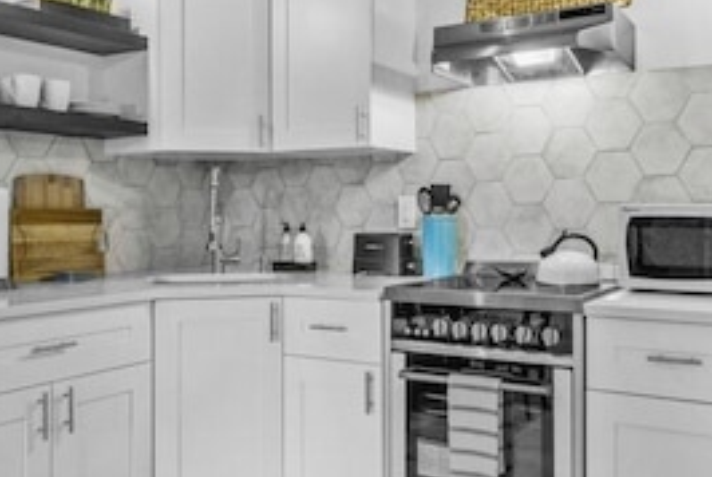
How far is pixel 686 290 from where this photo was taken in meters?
2.13

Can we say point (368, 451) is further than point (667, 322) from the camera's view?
Yes

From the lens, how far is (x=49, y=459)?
2244 mm

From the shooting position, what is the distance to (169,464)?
2.56 meters

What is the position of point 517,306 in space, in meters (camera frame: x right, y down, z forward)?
(0.47, 0.19, 2.14)

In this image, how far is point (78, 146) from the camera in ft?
10.1

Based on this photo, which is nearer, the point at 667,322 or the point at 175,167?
the point at 667,322

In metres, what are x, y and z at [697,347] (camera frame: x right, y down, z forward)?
(0.87, 0.27, 1.88)

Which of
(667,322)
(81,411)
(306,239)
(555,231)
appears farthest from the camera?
(306,239)

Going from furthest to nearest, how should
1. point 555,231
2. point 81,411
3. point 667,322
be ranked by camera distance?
point 555,231, point 81,411, point 667,322

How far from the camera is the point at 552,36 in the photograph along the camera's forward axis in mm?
2302

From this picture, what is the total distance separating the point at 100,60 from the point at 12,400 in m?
1.55

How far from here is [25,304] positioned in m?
2.16

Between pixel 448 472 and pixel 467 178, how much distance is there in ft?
3.80

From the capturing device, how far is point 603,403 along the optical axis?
2.02 metres

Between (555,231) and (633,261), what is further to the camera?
(555,231)

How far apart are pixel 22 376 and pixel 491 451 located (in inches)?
52.0

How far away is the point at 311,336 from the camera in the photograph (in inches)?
102

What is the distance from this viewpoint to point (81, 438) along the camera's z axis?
2.33 m

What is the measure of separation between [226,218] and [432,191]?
1.15m

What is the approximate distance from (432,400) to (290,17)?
1613mm

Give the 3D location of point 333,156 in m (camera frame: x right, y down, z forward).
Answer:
(-0.09, -0.36, 3.28)

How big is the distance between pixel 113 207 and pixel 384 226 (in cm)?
111
